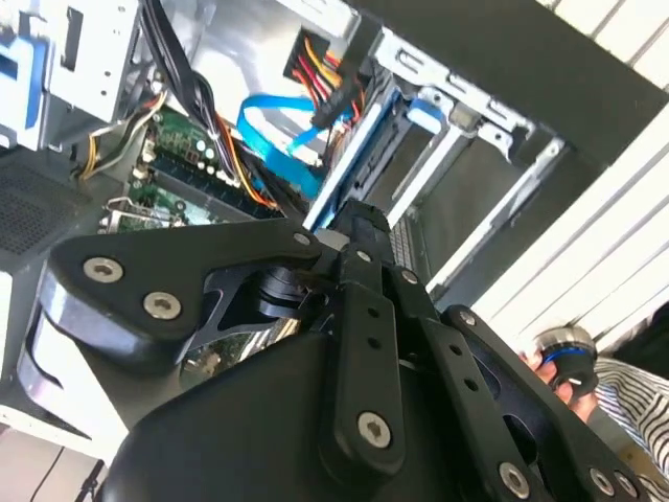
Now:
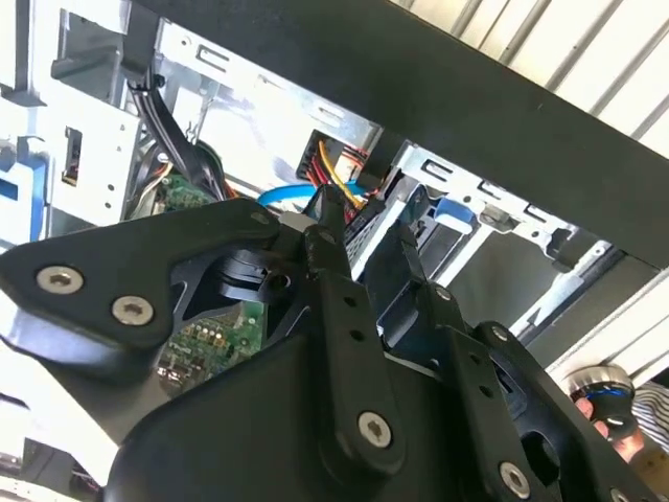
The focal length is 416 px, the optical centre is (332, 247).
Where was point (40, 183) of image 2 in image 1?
[39, 65]
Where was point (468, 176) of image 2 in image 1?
[438, 69]
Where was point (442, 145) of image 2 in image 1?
[414, 33]
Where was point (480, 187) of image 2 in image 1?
[447, 79]
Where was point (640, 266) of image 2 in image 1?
[588, 162]
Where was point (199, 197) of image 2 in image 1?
[188, 135]
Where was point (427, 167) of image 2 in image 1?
[400, 58]
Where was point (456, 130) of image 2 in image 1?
[426, 16]
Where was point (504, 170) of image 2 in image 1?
[468, 59]
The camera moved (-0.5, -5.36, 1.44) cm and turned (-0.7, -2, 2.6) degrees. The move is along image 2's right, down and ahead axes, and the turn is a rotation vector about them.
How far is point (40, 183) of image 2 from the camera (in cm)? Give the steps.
In image 1: (39, 65)
Lens distortion: small
Corrected for the turn = (39, 65) rotated by (0.7, 2, -2.6) degrees = (51, 76)
Shift in y = 76 - 183 = -107 px
Pixels from centre = 76 - 247 = -171 px
Depth = (focal length * move down - pixels from centre * move ahead) / shift = (416 * (-5.36) - (-171) * 1.44) / (-107) = (-2229.76 - (-246.24)) / (-107) = -1983.52 / (-107) = 18.5 cm
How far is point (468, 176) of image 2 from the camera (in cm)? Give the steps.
In image 1: (438, 69)
Lens distortion: small
Corrected for the turn = (438, 69) rotated by (0.7, 2, -2.6) degrees = (446, 56)
Shift in y = 56 - 176 = -120 px
Pixels from centre = 56 - 247 = -191 px
Depth = (focal length * move down - pixels from centre * move ahead) / shift = (416 * (-5.36) - (-191) * 1.44) / (-120) = (-2229.76 - (-275.04)) / (-120) = -1954.72 / (-120) = 16.3 cm
